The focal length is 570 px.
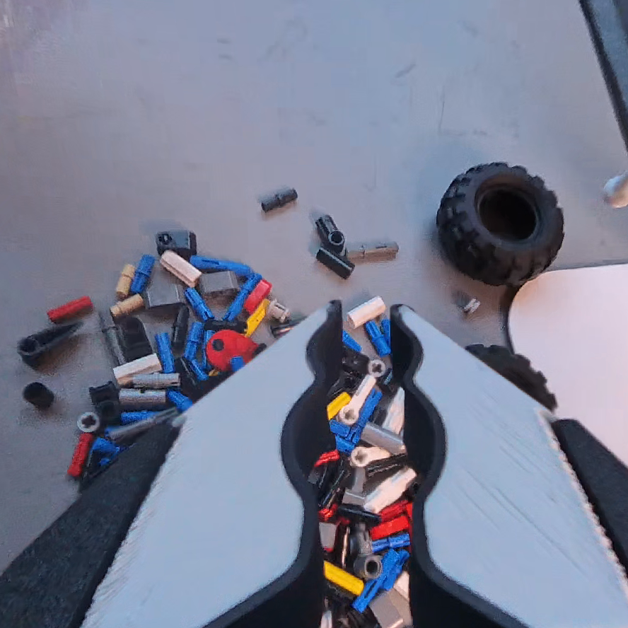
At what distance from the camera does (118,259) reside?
0.785ft

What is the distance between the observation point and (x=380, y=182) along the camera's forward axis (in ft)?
0.885

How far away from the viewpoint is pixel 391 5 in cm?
31.4

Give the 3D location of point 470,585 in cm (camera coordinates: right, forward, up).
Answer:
(1.9, 6.5, -3.3)

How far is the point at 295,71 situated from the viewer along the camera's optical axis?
0.944 ft

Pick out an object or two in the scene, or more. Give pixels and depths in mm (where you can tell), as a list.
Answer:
- table [281, 58]: 290 mm
- tyre [500, 223]

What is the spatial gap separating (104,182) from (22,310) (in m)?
0.063

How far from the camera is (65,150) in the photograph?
0.256m

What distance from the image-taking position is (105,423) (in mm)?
210

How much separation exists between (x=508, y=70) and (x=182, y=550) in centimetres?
30.8

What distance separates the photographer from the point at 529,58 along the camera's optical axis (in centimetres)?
31.2

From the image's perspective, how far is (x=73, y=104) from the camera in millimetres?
265

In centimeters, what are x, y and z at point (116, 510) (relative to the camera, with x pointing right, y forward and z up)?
(-2.7, 8.0, -2.8)
